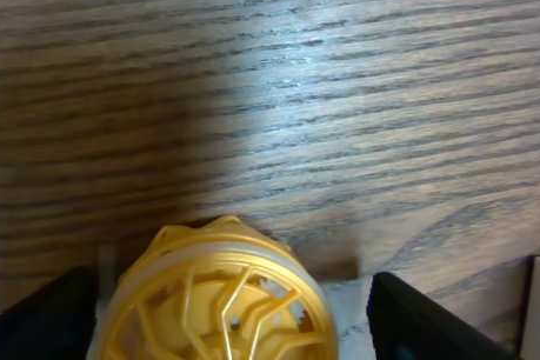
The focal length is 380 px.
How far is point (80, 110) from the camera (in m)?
0.092
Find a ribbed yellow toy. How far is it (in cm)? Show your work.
Pixel: (218, 300)
Endpoints: (118, 288), (319, 288)
Span in the image = 319 − 118 = 201 px
Physical span ≈ 4.1 cm
Depth = focal length × physical span ÷ span in the image = 380 × 4.1 ÷ 201 = 7.8 cm
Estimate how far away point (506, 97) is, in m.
0.102
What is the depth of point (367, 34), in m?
0.096
